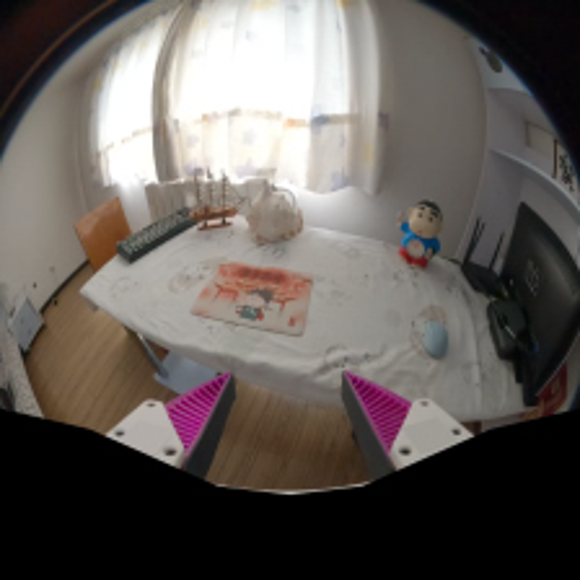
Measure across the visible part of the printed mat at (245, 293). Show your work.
Actual size: about 26.2 cm
Opposite edges: (205, 285), (307, 307)
Size in pixels = sqrt((307 - 205)^2 + (307 - 285)^2) = 104 px
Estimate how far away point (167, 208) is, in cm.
111.2
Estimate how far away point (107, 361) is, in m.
1.060
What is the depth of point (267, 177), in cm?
95.5
